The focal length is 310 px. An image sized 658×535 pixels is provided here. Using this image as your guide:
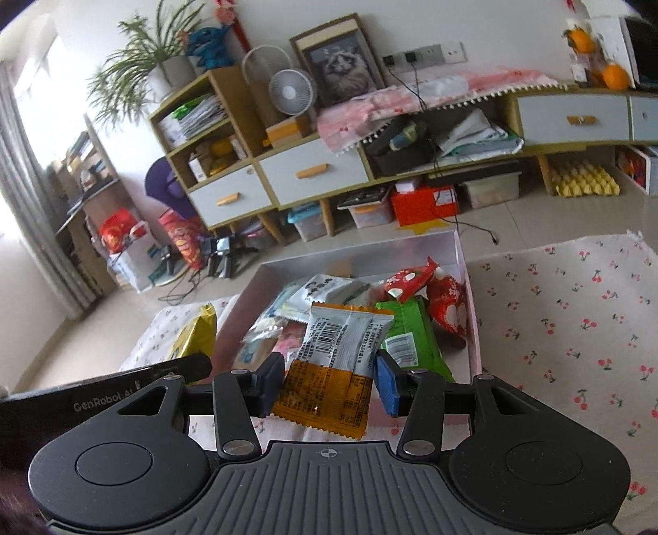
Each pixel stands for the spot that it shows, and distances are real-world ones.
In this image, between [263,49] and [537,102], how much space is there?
101.6 centimetres

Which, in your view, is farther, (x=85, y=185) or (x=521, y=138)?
(x=85, y=185)

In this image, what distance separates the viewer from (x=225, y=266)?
4.208 feet

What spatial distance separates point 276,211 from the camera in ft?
4.161

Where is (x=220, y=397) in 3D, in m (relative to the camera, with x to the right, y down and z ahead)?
(-0.030, 0.031, 0.077)

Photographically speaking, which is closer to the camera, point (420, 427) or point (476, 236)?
point (420, 427)

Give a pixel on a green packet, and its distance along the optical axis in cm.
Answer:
(405, 333), 22.6 cm

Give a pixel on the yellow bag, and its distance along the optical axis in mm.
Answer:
(198, 333), 203 mm

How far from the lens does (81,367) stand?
130.8 centimetres

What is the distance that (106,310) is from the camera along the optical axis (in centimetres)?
177.7

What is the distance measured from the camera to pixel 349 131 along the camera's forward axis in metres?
0.903

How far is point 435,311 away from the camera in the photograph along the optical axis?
0.245m

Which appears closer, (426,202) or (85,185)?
(426,202)

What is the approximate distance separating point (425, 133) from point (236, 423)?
1042mm

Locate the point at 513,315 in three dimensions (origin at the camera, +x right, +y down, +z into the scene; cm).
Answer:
(17.1, 3.0, 25.0)

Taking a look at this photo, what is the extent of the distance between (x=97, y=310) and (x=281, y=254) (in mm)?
1729

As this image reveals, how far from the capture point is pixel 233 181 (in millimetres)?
1128

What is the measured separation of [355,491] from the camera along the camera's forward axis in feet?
0.146

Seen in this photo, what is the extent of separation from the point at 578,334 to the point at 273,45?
1.288 metres

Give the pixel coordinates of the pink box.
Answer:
(456,247)
